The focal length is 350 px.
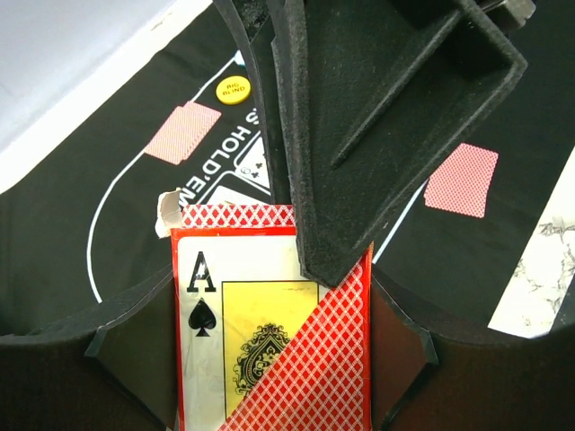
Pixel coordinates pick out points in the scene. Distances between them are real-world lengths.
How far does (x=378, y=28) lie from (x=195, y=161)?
15.89 inches

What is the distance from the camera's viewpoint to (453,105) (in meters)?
0.102

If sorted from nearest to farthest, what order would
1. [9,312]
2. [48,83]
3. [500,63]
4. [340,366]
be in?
[500,63] < [340,366] < [9,312] < [48,83]

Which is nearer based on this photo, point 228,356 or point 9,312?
point 228,356

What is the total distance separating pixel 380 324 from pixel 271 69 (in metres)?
0.089

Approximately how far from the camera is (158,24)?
2.010 ft

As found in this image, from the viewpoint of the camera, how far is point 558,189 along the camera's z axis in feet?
1.259

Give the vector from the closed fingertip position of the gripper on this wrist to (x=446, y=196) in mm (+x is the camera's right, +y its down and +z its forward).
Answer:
(184, -45, 249)

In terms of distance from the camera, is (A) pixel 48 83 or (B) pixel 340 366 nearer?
(B) pixel 340 366

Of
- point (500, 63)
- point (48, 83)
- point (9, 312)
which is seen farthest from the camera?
point (48, 83)

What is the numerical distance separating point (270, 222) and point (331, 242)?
0.072 feet

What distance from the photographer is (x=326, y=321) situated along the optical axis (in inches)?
4.38

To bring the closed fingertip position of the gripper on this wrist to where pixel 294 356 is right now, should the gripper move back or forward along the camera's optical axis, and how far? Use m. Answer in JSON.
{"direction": "back", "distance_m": 0.037}

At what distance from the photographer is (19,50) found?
19.35 inches

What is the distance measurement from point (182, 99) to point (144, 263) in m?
0.256

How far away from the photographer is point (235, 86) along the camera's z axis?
1.685 feet

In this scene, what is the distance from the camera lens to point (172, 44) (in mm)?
583

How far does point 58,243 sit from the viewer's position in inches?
17.33

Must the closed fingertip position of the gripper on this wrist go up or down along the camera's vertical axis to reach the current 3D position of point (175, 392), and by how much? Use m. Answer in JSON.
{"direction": "down", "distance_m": 0.038}

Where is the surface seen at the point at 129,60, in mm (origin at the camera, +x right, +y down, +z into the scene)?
(-268, -265, 580)

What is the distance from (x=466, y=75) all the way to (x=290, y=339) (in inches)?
3.73

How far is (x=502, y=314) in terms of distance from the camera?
33.7cm

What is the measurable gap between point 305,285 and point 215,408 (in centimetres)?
5.0

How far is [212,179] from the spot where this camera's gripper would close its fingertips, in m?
0.324

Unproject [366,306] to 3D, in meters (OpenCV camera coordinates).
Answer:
(0.024, 0.028, 0.112)

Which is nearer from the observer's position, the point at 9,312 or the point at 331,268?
the point at 331,268

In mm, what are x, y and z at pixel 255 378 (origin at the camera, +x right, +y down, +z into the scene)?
(-11, 51, 113)
